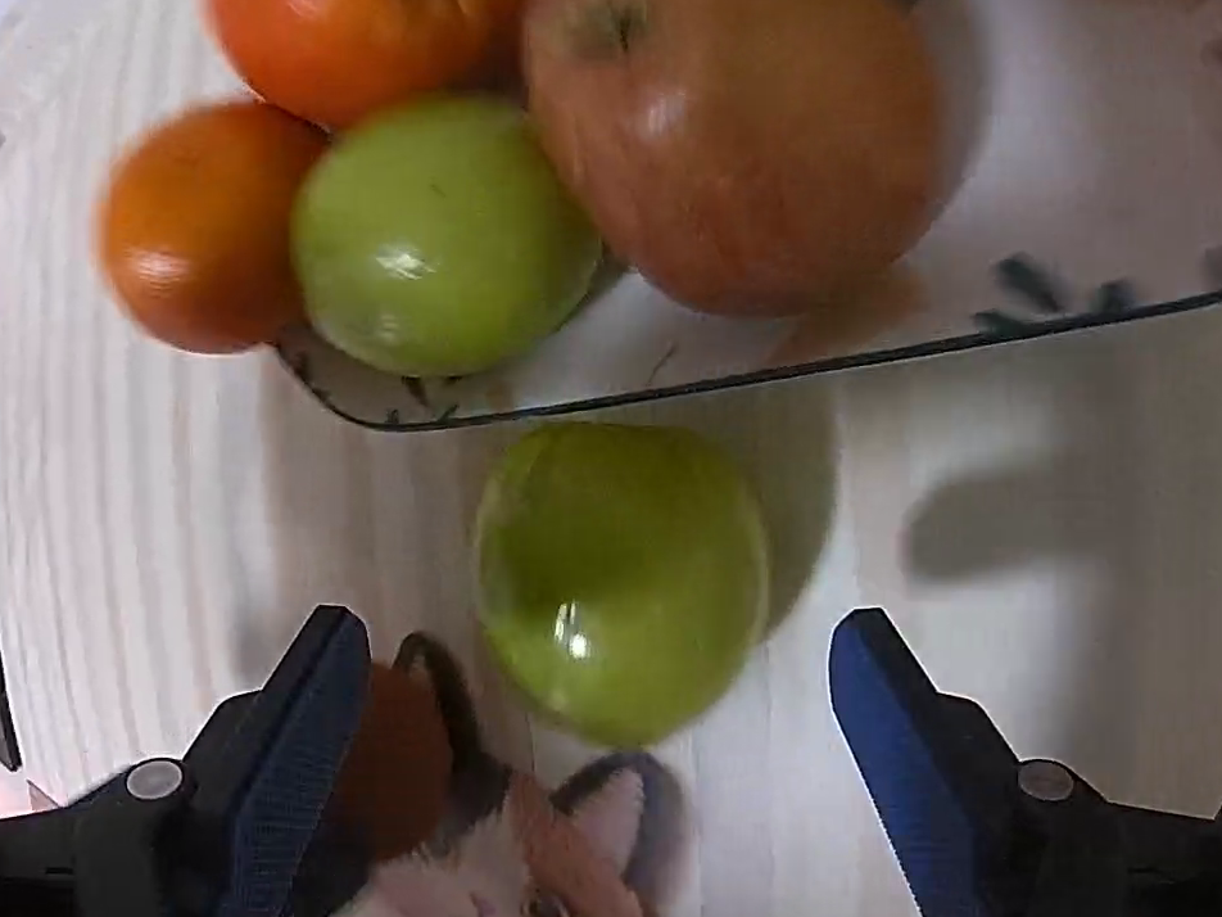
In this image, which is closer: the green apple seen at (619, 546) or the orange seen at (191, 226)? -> The green apple
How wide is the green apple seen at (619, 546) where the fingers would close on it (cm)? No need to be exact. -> 5 cm
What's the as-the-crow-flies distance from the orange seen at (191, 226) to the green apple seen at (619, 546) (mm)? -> 112 mm
